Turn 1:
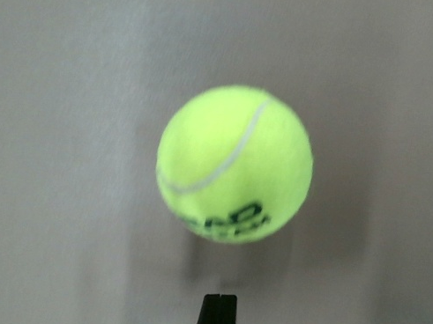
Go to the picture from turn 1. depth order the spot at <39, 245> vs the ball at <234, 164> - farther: spot at <39, 245>
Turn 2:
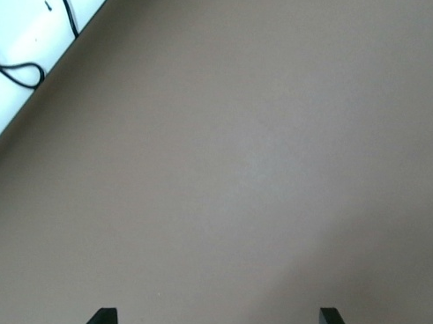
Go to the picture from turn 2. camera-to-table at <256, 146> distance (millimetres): 449
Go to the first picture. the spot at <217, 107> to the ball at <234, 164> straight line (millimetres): 25
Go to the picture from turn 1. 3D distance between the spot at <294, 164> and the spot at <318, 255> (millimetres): 80
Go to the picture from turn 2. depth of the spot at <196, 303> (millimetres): 450
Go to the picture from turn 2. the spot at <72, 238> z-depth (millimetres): 510
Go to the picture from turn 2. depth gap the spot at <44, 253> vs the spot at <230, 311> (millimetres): 85
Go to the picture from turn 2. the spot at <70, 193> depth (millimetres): 518
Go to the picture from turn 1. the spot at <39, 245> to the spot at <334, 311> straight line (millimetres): 165
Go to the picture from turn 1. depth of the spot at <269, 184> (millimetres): 122
